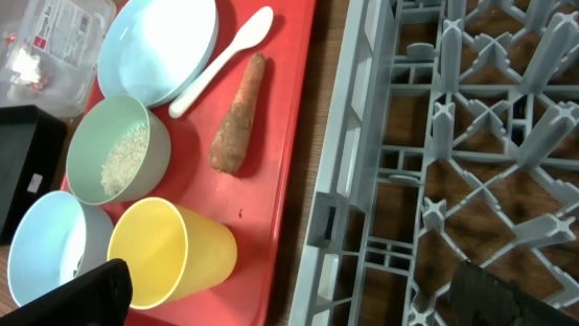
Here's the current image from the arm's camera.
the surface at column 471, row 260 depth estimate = 0.232 meters
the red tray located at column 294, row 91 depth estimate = 0.310 meters
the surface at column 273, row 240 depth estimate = 0.283 meters
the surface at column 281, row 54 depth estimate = 0.341 meters
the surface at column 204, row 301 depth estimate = 0.305 meters
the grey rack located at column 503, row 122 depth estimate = 0.234 meters
